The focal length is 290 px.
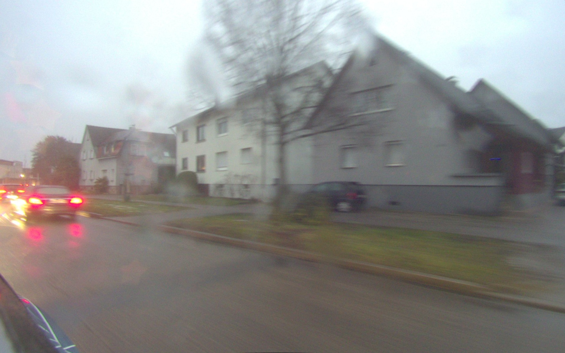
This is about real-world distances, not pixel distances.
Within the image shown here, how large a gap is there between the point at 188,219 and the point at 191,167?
735 inches

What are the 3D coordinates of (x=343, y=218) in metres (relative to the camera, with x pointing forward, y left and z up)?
(11.15, -2.48, -1.59)

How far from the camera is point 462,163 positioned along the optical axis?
13.5 metres

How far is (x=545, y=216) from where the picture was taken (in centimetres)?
1113

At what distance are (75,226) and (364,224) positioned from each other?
390 inches

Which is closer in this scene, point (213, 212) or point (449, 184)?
point (449, 184)

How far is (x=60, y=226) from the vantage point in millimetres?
10530

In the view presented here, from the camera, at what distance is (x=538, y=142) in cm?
1547

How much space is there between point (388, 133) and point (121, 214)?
13036mm

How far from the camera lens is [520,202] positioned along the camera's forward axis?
1372 cm

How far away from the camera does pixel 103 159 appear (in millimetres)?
37956

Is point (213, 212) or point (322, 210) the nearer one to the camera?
point (322, 210)

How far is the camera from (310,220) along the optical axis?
346 inches

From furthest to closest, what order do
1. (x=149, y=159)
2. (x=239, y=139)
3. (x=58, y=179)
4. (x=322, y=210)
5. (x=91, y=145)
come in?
(x=58, y=179)
(x=91, y=145)
(x=149, y=159)
(x=239, y=139)
(x=322, y=210)

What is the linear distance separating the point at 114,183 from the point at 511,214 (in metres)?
38.3

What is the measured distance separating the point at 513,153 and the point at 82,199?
19.1 metres

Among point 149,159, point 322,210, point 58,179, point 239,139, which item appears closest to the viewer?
point 322,210

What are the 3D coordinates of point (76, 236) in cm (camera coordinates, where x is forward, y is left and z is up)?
(818, 562, -166)

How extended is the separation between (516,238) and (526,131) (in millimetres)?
8347

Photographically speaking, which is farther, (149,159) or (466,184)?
(149,159)

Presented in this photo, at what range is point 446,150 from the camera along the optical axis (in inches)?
500

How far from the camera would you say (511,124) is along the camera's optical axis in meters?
13.4

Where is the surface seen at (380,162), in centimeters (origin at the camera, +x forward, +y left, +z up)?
(1460, -508, 62)
